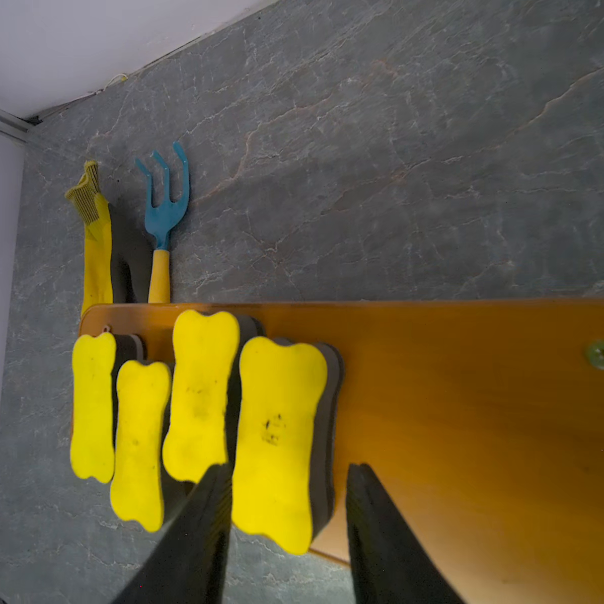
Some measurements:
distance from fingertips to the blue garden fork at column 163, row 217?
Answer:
about 363 mm
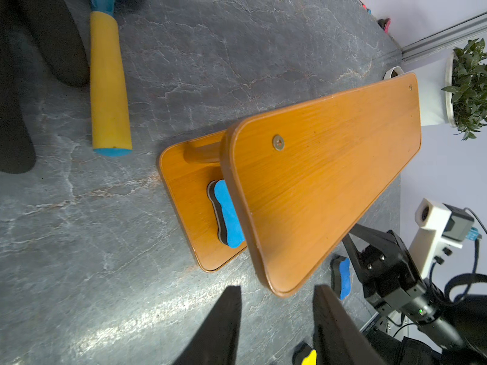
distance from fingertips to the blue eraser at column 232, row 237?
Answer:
about 129 mm
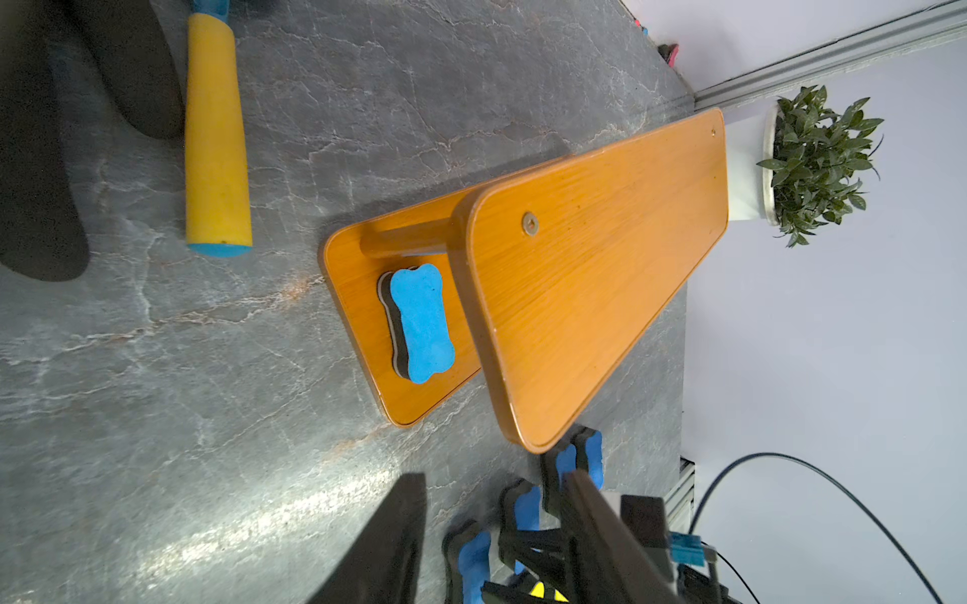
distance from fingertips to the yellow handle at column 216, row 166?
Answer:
about 174 mm
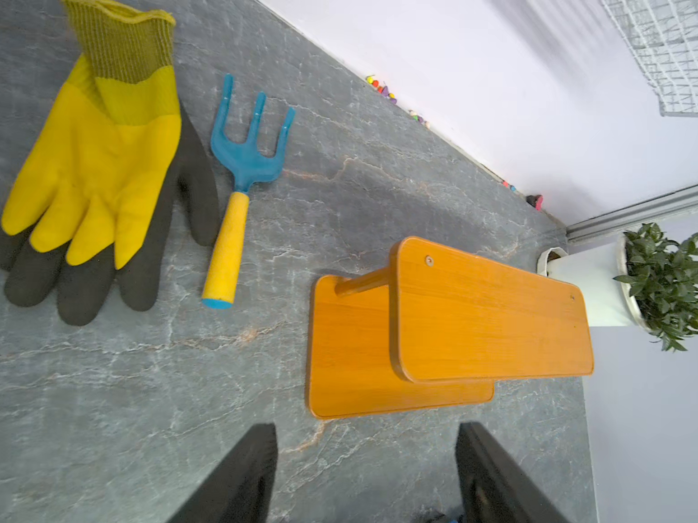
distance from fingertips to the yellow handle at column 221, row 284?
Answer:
about 200 mm
